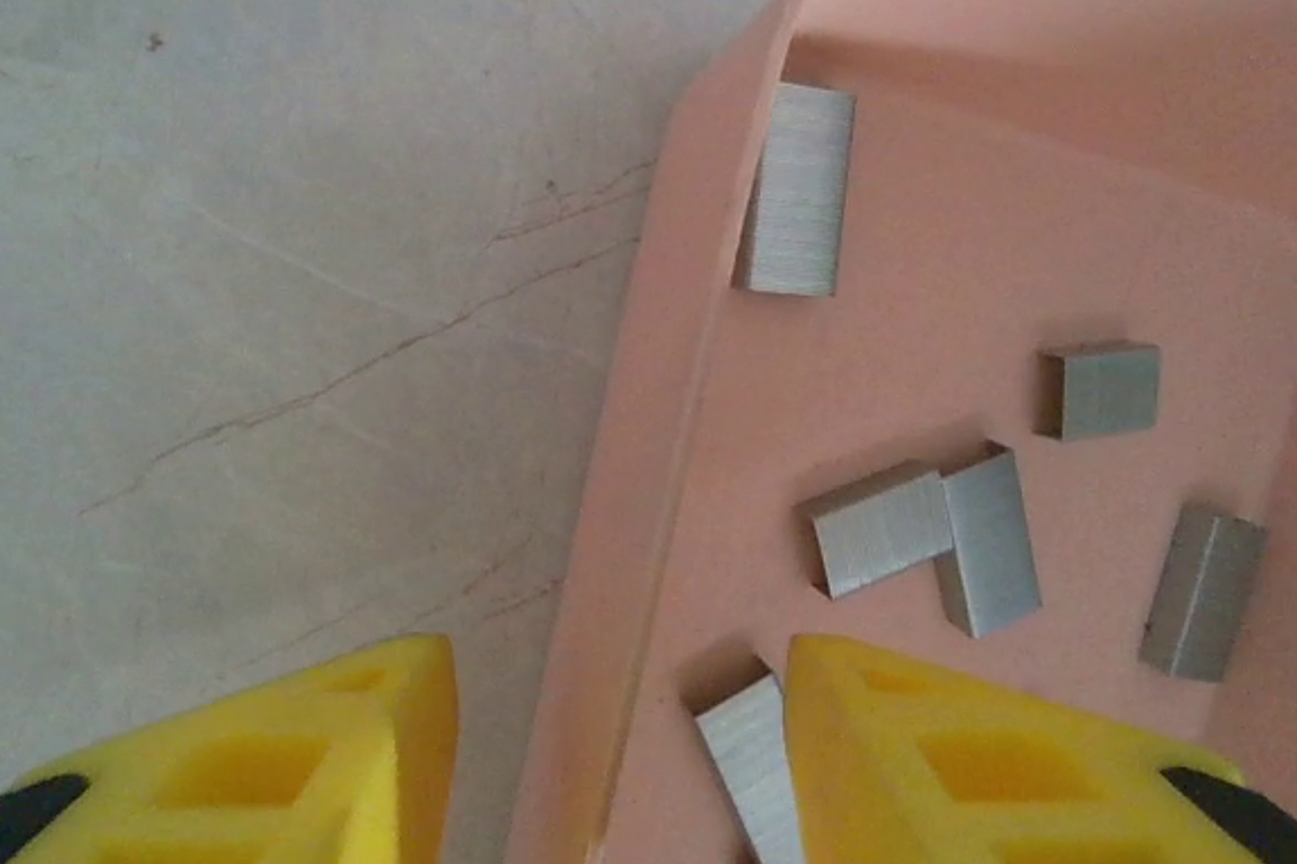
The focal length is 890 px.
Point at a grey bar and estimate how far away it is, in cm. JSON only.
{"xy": [1216, 551], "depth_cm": 14.2}
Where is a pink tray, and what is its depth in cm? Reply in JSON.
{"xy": [1101, 140], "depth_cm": 12.5}
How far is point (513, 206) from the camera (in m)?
0.107
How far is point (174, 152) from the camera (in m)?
0.096
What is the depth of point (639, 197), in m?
0.112
